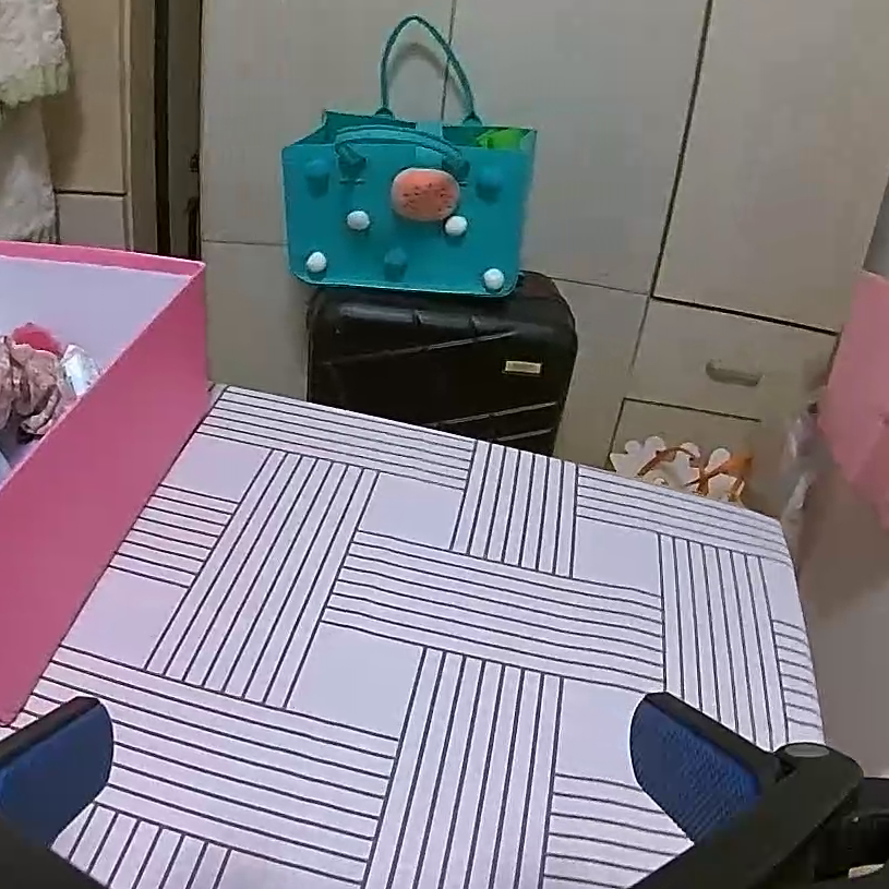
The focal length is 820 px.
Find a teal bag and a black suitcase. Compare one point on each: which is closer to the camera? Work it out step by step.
Teal bag: pixel (395, 204), depth ≈ 92.9 cm
Black suitcase: pixel (480, 367), depth ≈ 104.2 cm
Comparison: 92.9 < 104.2
Closer: teal bag
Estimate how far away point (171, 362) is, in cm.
46.2
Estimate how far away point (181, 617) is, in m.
0.408
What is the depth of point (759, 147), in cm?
100.5
